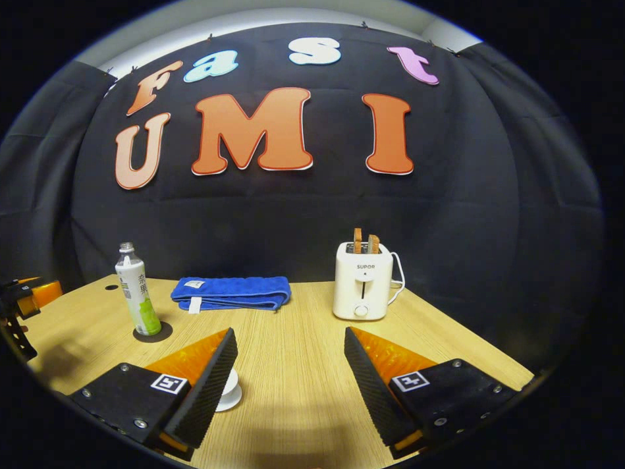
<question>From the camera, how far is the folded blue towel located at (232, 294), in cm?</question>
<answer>The depth is 49.2 centimeters.</answer>
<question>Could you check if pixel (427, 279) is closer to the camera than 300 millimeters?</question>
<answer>No</answer>
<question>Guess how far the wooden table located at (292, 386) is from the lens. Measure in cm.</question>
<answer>The depth is 22.0 centimeters.</answer>
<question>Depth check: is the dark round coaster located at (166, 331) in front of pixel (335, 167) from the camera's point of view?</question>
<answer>Yes</answer>
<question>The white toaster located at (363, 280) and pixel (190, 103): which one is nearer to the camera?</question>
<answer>The white toaster located at (363, 280).</answer>
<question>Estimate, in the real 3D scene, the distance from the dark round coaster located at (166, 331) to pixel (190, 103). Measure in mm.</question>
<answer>Around 784 millimeters.</answer>
